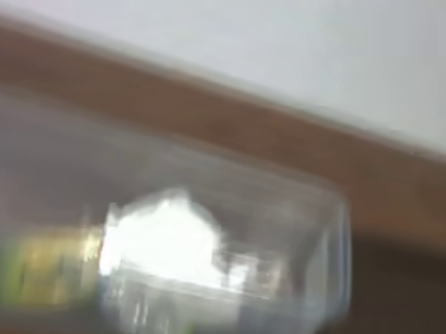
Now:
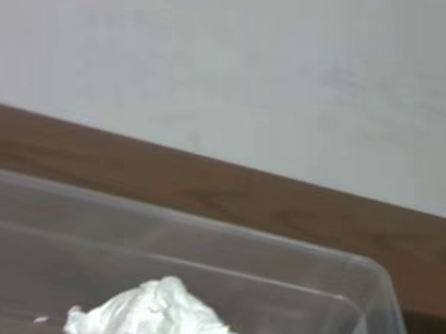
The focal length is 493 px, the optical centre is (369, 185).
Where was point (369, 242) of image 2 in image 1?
[352, 170]
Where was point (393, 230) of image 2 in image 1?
[376, 160]
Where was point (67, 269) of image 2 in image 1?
[102, 183]
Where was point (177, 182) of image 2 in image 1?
[190, 105]
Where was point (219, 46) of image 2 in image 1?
out of view
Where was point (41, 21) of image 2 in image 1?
out of view
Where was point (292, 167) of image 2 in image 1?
[292, 96]
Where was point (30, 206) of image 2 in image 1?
[75, 136]
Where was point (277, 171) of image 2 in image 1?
[278, 99]
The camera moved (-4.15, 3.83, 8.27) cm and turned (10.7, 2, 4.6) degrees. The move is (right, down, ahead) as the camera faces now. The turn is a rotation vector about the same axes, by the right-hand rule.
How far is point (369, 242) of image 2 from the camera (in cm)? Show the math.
Match in image 1: (352, 170)
Lens distortion: small
With the camera's turn undone = (352, 170) rotated by (-10.7, -2, -4.6) degrees = (337, 265)
Disparity in x = 337 - 369 = -32 px
Pixels from centre = 337 - 369 = -32 px
Depth = (focal length × move right - pixels from centre × move ahead) / disparity = (493 × (-4.15) - (-32) × 8.27) / (-32) = (-2045.95 - (-264.64)) / (-32) = -1781.31 / (-32) = 55.7 cm
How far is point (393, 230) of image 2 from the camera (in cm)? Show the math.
Match in image 1: (376, 160)
Lens distortion: small
With the camera's turn undone = (376, 160) rotated by (-10.7, -2, -4.6) degrees = (360, 253)
Disparity in x = 360 - 393 = -33 px
Pixels from centre = 360 - 369 = -9 px
Depth = (focal length × move right - pixels from centre × move ahead) / disparity = (493 × (-4.15) - (-9) × 8.27) / (-33) = (-2045.95 - (-74.43)) / (-33) = -1971.52 / (-33) = 59.7 cm
